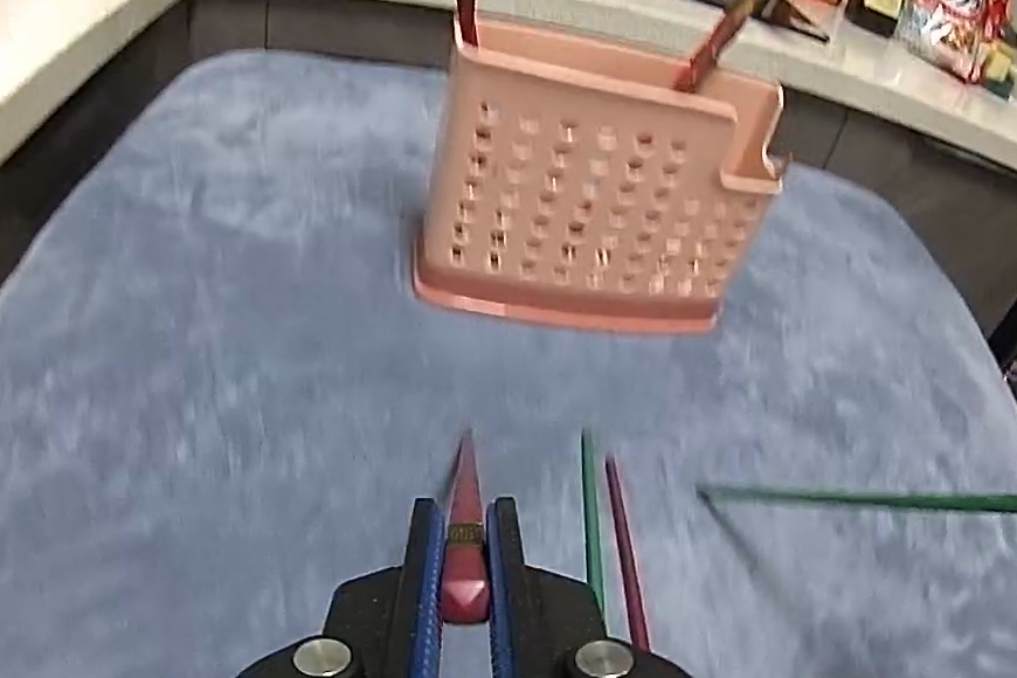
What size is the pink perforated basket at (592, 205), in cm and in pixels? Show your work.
Actual size ≈ 16.0 cm
Edge pixels: (579, 327), (629, 46)
Apparent size = √((629 − 579)² + (327 − 46)²) = 285 px
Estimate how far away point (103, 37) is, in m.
0.51
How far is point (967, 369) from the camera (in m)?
0.45
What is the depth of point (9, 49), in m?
0.44
